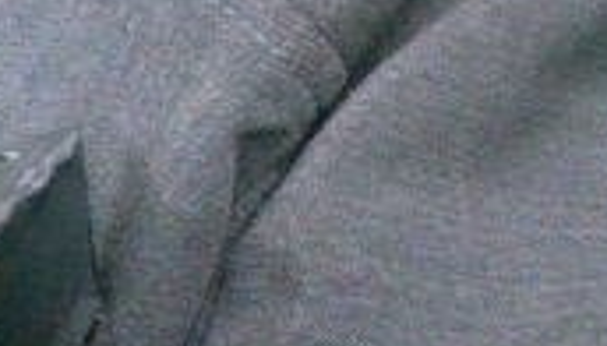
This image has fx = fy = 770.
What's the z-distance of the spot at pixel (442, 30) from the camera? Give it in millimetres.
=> 99 mm
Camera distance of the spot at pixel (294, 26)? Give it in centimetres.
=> 10.0 cm
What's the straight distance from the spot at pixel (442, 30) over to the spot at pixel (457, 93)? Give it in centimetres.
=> 0.9 cm
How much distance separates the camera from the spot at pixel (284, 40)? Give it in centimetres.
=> 10.0 cm
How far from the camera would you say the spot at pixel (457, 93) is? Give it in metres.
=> 0.098 m
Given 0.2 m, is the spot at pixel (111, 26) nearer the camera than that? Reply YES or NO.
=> YES
